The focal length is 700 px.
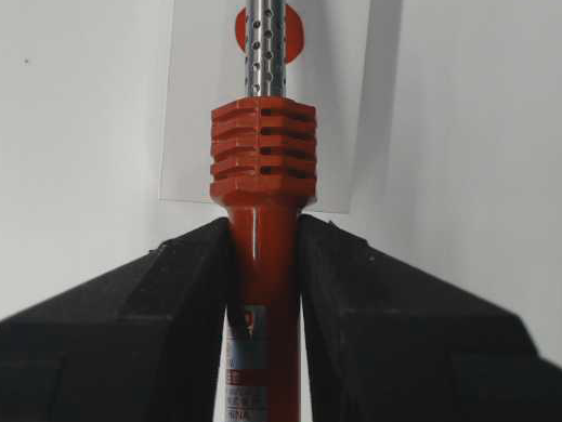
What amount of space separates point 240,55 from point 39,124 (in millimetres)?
63

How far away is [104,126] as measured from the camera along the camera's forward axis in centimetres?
20.9

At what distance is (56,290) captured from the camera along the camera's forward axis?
0.212 metres

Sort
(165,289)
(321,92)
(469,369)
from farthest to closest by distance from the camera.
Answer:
(321,92)
(165,289)
(469,369)

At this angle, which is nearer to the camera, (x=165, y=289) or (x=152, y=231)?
(x=165, y=289)

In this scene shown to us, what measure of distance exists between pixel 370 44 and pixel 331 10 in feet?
0.069

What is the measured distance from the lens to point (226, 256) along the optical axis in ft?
0.481

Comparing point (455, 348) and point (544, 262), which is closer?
point (455, 348)

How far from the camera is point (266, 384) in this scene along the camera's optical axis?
0.144 metres

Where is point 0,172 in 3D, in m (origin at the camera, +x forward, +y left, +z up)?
(0.206, 0.083, 0.011)

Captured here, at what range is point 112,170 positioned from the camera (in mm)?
210

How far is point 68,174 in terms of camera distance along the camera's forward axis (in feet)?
0.686

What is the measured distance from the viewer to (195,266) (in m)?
0.110

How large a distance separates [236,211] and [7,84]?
0.095 m

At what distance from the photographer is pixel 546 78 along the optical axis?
0.226 meters

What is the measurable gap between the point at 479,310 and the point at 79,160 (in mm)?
152

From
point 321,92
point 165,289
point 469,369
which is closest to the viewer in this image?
point 469,369

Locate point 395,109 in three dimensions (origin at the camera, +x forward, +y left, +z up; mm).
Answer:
(221, -36, 32)

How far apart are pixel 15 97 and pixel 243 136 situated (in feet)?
0.294

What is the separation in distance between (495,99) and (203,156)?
9.6 centimetres

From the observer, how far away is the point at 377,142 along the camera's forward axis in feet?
0.724

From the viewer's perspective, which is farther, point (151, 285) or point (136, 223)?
point (136, 223)

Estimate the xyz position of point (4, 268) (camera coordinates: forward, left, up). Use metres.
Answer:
(0.209, 0.083, -0.017)
